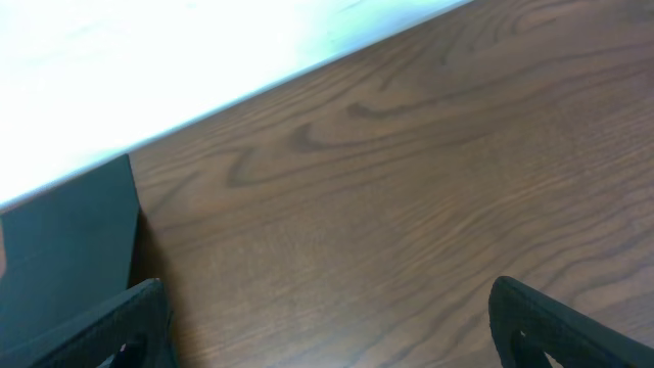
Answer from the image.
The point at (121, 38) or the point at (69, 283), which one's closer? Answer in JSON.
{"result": "point at (121, 38)"}

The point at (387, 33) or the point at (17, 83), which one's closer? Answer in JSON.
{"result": "point at (17, 83)"}

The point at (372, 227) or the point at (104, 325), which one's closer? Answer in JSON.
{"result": "point at (104, 325)"}

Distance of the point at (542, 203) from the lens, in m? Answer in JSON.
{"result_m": 0.330}

